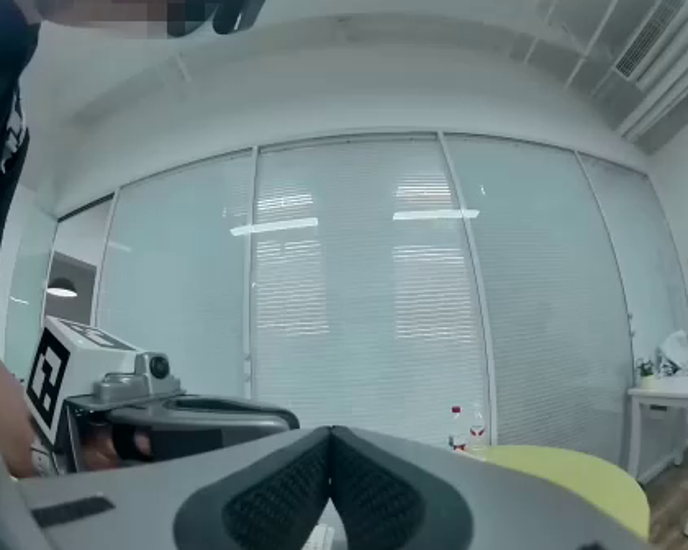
Subtracting the depth of pixel (397, 203) from that of pixel (366, 108) gives 0.7ft.
With pixel (259, 297) set to zero depth, pixel (220, 153) sits at 1.0ft.
Relative to the camera, pixel (195, 243) sits at a depth of 4.2ft.
